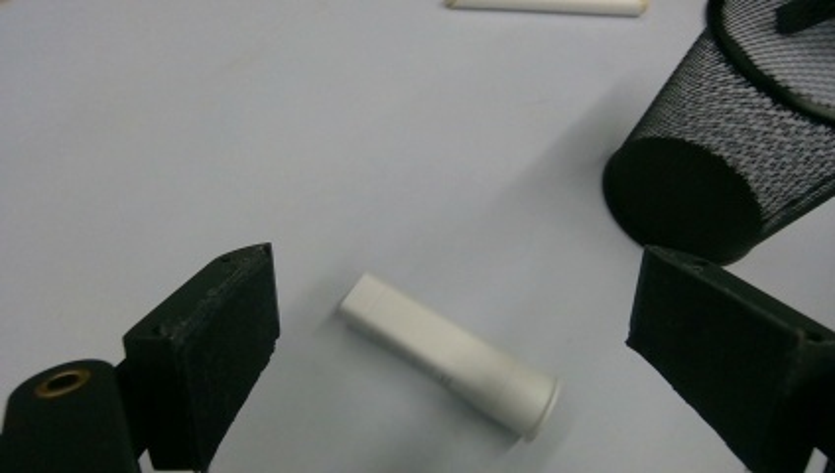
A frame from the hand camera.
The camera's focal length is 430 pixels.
* **the white tube span (metres):** 0.088
* **width across the white tube (metres):** 0.021
* **camera-to-white tube distance (metres):** 0.163
